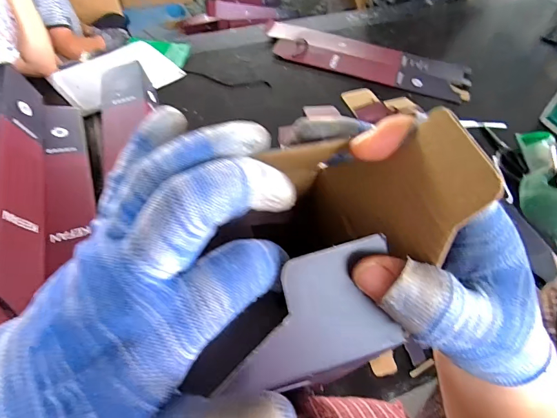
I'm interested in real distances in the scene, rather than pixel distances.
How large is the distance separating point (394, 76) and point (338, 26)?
336 millimetres

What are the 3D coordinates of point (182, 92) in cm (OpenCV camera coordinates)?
(-27.1, -33.2, 104.0)

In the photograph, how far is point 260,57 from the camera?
3.689 ft

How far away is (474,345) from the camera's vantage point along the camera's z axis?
0.151m

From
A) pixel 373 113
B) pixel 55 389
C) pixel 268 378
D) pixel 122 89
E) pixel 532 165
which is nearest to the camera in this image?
pixel 55 389

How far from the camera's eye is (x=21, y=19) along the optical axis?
2.992 feet

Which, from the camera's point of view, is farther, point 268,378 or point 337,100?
point 337,100

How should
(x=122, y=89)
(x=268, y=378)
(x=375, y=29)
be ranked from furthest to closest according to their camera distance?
(x=375, y=29) > (x=122, y=89) > (x=268, y=378)

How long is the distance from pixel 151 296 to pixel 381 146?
109 mm

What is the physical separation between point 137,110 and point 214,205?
0.818m

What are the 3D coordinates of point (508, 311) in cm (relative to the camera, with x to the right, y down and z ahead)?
(9.7, 4.3, 15.6)

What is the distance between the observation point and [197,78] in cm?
106.8

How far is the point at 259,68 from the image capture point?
1.095 meters

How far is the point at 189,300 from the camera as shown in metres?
0.134

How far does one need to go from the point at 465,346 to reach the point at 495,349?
0.053 ft

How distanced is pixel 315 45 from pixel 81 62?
69.4 centimetres

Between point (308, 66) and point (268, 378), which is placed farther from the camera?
point (308, 66)

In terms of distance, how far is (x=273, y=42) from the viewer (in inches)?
46.36

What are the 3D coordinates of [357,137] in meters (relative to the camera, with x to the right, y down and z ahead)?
(0.034, -0.031, 0.160)

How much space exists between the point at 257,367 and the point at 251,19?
226.0 cm

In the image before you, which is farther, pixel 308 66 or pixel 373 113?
pixel 308 66

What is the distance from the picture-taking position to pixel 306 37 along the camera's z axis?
1.158m

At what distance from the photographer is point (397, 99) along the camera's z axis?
1.047 meters
